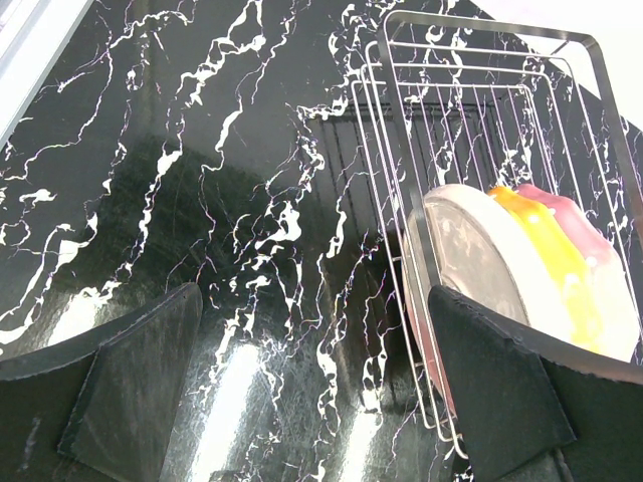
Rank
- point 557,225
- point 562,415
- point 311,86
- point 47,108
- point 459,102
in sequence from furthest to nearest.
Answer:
point 459,102 → point 311,86 → point 47,108 → point 557,225 → point 562,415

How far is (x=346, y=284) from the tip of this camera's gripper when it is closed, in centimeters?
25.4

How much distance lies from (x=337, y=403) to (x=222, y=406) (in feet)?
0.36

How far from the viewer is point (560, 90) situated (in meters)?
0.59

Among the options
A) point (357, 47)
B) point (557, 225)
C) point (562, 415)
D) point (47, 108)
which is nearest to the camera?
point (562, 415)

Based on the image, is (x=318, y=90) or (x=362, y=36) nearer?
(x=318, y=90)

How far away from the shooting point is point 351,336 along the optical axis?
39.4 centimetres

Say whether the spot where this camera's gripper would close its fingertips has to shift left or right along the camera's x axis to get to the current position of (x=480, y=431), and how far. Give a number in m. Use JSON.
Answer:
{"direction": "right", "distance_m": 0.044}

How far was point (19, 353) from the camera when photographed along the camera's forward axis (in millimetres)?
286

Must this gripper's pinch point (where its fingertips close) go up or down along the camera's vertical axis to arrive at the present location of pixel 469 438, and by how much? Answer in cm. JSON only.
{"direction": "down", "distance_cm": 3.6}

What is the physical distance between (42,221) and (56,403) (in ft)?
0.98

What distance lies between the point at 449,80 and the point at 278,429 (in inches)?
17.98

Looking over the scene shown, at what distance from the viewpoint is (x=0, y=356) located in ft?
0.92

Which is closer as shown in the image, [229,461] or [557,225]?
[557,225]

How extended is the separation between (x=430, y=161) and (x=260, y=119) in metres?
0.21

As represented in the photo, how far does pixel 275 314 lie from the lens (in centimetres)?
36.7

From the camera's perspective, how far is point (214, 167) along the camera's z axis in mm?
365

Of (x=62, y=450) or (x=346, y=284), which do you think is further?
(x=346, y=284)

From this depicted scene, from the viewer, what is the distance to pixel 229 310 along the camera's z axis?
0.35 m

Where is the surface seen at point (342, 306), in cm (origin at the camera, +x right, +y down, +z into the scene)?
(1.9, 6.3, 39.5)

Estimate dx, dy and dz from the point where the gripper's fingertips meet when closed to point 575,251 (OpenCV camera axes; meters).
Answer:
(0.174, -0.015, 0.115)

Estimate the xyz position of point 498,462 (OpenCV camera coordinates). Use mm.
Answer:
(42, 52, 93)

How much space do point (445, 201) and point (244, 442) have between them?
10.36 inches

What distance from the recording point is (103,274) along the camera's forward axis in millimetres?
316

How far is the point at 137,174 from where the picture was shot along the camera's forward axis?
337 millimetres

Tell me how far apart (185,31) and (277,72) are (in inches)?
3.75

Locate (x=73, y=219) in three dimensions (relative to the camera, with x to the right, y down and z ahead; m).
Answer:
(-0.201, -0.020, 0.313)
